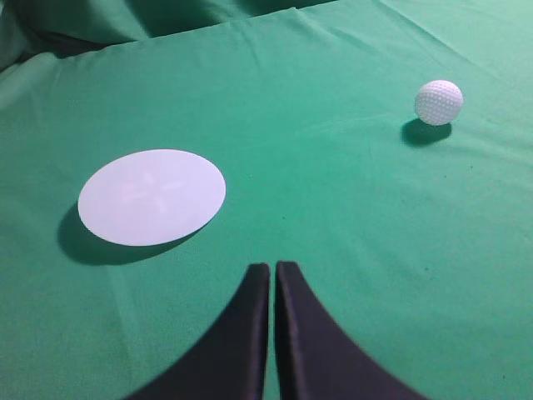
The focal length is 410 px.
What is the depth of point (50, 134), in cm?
45.9
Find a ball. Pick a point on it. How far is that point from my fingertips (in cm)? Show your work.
Where the fingertips would meet: at (274, 293), depth ≈ 12.0 cm
Ball: at (439, 102), depth ≈ 35.9 cm
Ahead = object depth - fingertip depth = 35.9 - 12.0 = 23.9 cm
Right of the fingertips ≈ 14.8 cm
Down from the fingertips ≈ -10.5 cm
Distance = √(ahead² + right² + down²) = √(23.9² + 14.8² + (-10.5)²) = 30.0 cm
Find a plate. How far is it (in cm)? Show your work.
Pixel: (151, 197)
Opposite edges: (78, 208), (226, 186)
Span in the image = √((226 - 78)² + (208 - 186)²) = 150 px
True span ≈ 11.8 cm
Depth = focal length · true span / span in the image = 410 · 11.8 / 150 = 32.3 cm
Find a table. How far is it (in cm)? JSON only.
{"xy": [333, 217], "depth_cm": 30.8}
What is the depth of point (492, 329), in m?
0.228
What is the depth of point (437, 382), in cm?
21.1
